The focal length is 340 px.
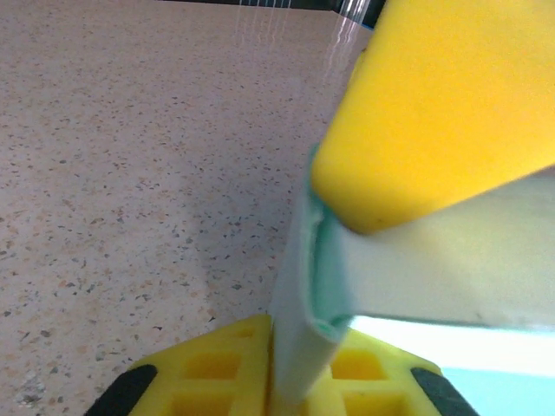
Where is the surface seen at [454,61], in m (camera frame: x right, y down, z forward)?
(0.021, -0.017, 0.039)

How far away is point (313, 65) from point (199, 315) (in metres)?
0.357

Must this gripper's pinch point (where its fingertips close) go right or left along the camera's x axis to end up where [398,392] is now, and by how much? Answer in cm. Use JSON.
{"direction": "right", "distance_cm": 1.9}

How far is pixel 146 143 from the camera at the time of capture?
22.0 centimetres

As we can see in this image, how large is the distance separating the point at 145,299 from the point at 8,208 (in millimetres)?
83

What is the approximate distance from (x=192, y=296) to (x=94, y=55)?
257 millimetres

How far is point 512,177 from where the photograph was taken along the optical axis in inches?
1.62

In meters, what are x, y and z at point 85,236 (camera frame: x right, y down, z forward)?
(-0.090, 0.014, 0.158)

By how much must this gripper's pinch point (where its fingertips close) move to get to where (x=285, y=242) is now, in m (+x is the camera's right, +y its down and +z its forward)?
(0.003, -0.015, 0.093)

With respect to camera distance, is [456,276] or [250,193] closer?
[456,276]

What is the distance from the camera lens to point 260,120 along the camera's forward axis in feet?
0.920

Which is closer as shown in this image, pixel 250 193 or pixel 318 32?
pixel 250 193

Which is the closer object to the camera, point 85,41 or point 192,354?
point 192,354

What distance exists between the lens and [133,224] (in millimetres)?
170

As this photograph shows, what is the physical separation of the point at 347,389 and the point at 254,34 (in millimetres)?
473

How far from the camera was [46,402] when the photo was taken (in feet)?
0.356

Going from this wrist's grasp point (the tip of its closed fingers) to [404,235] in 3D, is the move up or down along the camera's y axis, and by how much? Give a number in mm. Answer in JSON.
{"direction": "up", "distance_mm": 30}

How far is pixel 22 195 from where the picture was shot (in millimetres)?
166

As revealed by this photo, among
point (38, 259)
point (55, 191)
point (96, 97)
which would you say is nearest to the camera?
point (38, 259)

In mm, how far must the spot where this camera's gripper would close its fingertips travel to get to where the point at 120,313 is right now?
78

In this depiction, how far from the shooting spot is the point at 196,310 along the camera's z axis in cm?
14.4

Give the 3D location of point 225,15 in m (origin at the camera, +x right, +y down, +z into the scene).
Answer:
(-0.074, -0.276, 0.481)

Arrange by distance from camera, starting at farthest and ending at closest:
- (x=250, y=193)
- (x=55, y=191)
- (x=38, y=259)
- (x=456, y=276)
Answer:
(x=250, y=193), (x=55, y=191), (x=38, y=259), (x=456, y=276)

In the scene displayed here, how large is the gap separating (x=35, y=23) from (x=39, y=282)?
29.6 centimetres

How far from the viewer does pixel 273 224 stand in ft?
0.635

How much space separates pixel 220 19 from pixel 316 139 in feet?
0.960

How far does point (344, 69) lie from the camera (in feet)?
1.414
